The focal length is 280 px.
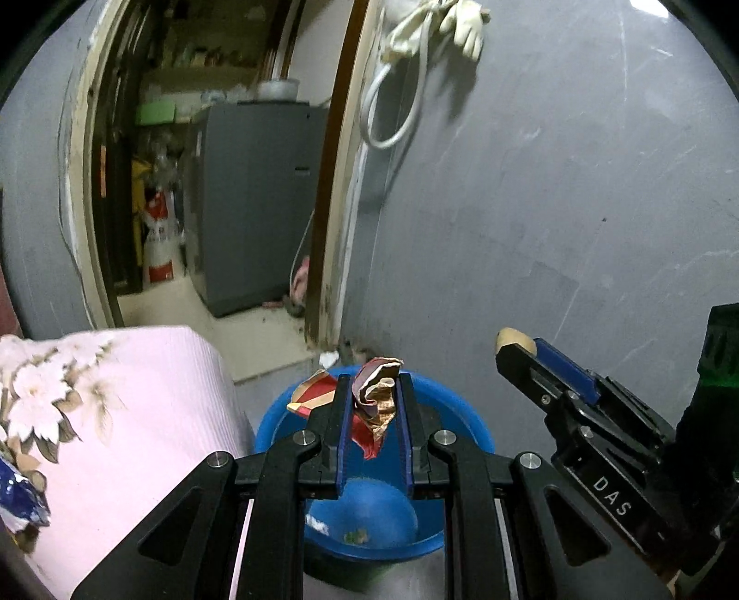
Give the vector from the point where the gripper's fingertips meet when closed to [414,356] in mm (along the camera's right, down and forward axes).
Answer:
(134, 107, 740)

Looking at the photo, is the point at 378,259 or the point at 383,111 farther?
the point at 378,259

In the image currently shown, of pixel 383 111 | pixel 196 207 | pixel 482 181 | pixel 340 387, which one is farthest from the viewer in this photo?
pixel 196 207

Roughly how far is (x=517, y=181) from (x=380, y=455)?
24.16 inches

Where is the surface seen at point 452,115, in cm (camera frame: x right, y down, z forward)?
(20.4, -48.8, 56.4)

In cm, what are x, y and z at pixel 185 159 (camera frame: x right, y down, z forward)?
(-84.3, -68.8, 95.0)

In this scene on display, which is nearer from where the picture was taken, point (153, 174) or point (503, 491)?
point (503, 491)

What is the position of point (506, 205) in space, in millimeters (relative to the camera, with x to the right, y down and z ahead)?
(296, -231, 537)

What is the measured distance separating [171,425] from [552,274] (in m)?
0.64

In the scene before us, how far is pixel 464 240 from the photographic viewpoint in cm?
64.5

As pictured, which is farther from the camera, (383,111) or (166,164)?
(166,164)

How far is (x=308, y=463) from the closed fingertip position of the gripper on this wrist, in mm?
63

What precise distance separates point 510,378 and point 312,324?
96.2 centimetres

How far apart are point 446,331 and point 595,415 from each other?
0.67 m

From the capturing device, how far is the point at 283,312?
3.971 ft

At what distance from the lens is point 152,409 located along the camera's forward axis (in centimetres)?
16.2

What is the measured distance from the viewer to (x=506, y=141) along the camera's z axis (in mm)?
488

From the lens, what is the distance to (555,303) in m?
0.50

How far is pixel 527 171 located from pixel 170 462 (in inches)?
27.48

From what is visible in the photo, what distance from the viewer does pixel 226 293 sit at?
106.0cm

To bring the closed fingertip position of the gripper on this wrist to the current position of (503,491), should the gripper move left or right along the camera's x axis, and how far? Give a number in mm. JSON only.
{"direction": "right", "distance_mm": 38}

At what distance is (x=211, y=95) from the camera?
120.0 centimetres

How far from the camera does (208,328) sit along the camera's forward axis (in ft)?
3.37

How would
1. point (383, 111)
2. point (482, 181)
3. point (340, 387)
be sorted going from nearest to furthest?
point (340, 387), point (482, 181), point (383, 111)

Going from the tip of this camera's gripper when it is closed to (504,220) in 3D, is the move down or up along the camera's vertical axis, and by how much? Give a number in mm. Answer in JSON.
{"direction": "up", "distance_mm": 234}

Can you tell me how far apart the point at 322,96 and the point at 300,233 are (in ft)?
2.15

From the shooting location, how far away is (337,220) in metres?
0.81
